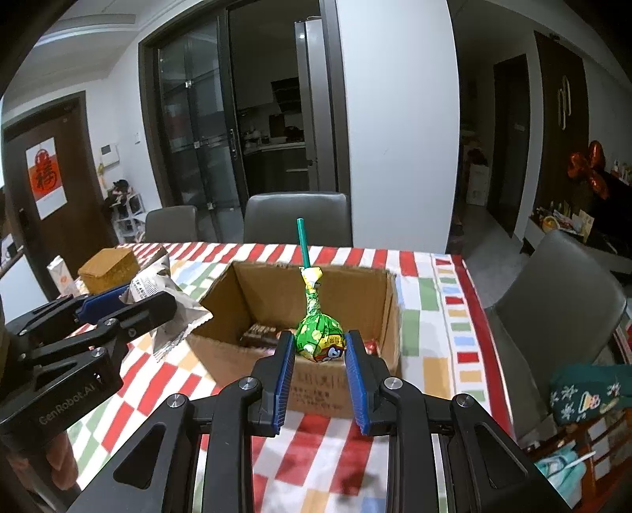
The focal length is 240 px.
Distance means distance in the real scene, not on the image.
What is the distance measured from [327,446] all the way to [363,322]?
19.0 cm

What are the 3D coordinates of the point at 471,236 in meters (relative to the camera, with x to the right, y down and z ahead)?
(1.568, -0.366, 2.143)

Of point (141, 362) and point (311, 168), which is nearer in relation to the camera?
point (141, 362)

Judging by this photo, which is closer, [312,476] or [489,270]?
[312,476]

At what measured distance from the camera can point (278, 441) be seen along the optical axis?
263 mm

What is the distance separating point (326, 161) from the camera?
4.615 ft

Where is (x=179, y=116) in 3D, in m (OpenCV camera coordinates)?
(-1.058, -1.178, 1.333)

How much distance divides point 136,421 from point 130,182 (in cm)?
226.1

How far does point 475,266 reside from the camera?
1.718 m

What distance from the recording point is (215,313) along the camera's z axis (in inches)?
12.09

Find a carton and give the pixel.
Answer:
(61, 276)

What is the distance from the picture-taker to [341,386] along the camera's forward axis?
216 mm

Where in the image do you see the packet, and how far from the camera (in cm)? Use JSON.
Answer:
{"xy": [182, 318], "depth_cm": 13.5}

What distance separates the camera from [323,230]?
0.759 metres

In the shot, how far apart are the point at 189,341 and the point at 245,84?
392.8 centimetres

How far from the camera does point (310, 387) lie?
0.757 feet

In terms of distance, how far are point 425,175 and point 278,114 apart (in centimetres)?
295.3

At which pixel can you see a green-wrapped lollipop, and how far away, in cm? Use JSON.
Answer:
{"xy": [318, 336], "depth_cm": 10.9}

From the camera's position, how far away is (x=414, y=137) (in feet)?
3.437
